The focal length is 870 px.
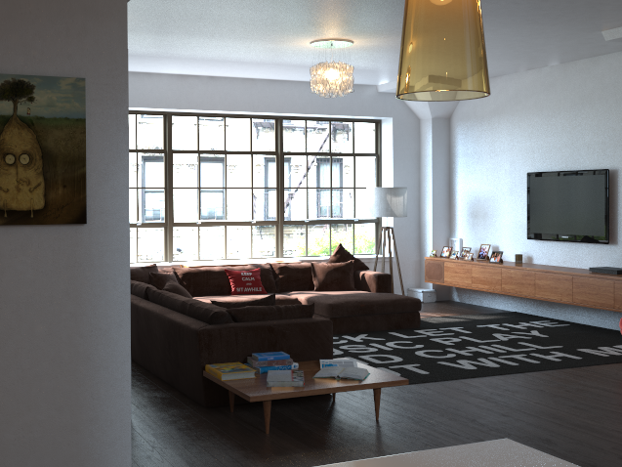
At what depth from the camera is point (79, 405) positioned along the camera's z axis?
3.59 m

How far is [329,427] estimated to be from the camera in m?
5.47

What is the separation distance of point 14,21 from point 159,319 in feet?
11.8

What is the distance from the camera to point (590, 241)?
9.70 m

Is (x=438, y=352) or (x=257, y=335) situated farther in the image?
(x=438, y=352)

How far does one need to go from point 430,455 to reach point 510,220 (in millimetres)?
9373

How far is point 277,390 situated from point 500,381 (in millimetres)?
2294

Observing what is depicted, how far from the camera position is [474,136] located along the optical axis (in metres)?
11.7

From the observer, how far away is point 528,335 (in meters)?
9.06

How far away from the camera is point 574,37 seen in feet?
27.8

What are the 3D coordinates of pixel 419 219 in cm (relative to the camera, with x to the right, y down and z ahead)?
(153, -20, 1233)

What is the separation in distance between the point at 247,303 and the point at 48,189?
3.26 metres

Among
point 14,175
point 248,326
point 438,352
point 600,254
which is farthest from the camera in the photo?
point 600,254

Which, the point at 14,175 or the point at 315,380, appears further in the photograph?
the point at 315,380

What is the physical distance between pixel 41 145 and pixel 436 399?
3.75 metres

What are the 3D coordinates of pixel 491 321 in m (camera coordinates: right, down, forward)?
(2.07, 1.01, 10.05)

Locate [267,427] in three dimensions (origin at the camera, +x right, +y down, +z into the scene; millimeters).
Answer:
(-270, 1182, 5308)

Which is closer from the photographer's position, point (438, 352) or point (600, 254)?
point (438, 352)

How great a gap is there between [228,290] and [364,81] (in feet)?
11.6

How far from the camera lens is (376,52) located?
363 inches

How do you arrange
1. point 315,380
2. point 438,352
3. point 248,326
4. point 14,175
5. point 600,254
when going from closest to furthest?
point 14,175
point 315,380
point 248,326
point 438,352
point 600,254

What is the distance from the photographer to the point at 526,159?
10.7 metres

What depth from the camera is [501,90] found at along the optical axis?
11.1m
